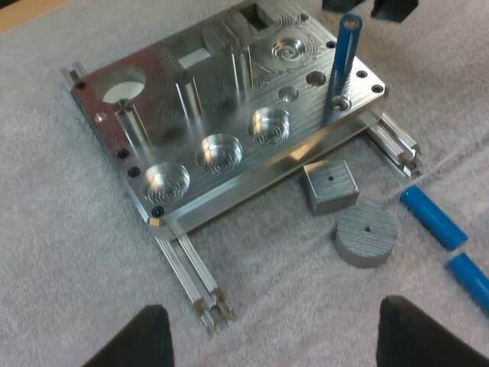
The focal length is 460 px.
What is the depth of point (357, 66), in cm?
43.5
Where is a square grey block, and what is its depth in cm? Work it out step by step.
Location: (331, 190)
Edge pixels: (322, 160), (337, 210)
Apparent size = sqrt((337 - 322)^2 + (210 - 160)^2) = 52 px
Physical size ≈ 4.7 cm
Distance from the camera = focal length * physical size / apparent size = 460 * 4.7 / 52 = 41.6 cm
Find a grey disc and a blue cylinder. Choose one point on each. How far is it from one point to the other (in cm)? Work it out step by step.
Grey disc: pixel (367, 228), depth ≈ 38.6 cm
Blue cylinder: pixel (415, 199), depth ≈ 41.1 cm
Offset across the image ≈ 5.3 cm
Depth offset = 41.1 - 38.6 = 2.5 cm
Total distance = sqrt(offset across the image^2 + depth offset^2) = sqrt(5.3^2 + 2.5^2) = 5.9 cm
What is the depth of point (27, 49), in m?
0.556
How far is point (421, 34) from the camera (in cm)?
52.7
